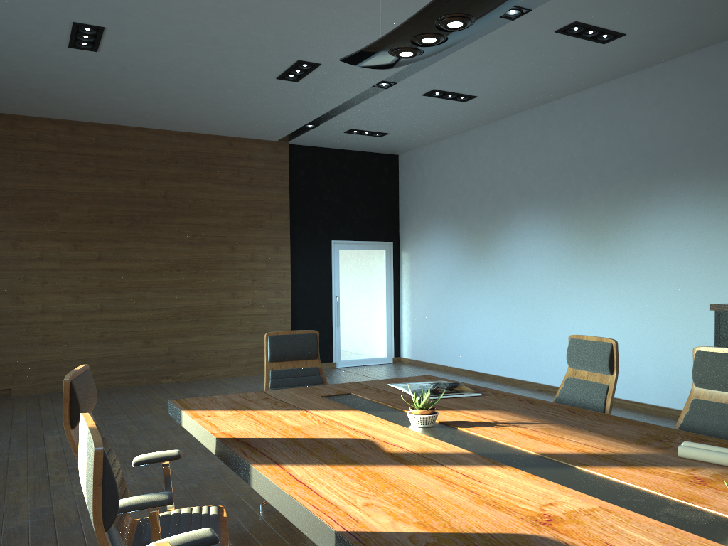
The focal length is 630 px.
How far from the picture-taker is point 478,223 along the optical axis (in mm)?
9316

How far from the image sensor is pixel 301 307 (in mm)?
10393

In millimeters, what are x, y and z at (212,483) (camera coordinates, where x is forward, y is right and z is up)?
(4606, -1105, -1324)

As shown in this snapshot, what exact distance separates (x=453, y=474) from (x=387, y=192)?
367 inches

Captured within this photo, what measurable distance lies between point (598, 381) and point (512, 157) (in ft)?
18.4

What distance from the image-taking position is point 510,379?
873cm

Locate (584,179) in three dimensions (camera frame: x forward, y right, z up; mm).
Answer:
(7534, 2641, 1467)

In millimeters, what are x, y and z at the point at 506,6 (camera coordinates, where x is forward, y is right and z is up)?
(2532, 573, 1188)

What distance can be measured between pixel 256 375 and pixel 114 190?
3.43 metres

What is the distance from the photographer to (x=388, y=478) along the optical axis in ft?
6.94

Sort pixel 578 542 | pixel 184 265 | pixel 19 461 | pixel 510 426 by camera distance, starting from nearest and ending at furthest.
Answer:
1. pixel 578 542
2. pixel 510 426
3. pixel 19 461
4. pixel 184 265

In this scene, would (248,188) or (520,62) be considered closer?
(520,62)

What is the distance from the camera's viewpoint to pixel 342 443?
101 inches

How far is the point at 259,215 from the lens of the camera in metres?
9.91

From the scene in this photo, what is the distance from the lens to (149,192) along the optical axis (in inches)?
359

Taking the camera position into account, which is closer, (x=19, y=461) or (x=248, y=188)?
(x=19, y=461)

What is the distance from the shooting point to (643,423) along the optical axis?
9.42 feet

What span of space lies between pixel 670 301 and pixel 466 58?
10.8 feet

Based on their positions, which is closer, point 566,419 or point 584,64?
point 566,419

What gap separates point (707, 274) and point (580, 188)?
192 cm

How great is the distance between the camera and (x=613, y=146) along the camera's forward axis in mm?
7162

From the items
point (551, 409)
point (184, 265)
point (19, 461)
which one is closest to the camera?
point (551, 409)

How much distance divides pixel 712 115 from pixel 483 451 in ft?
17.3
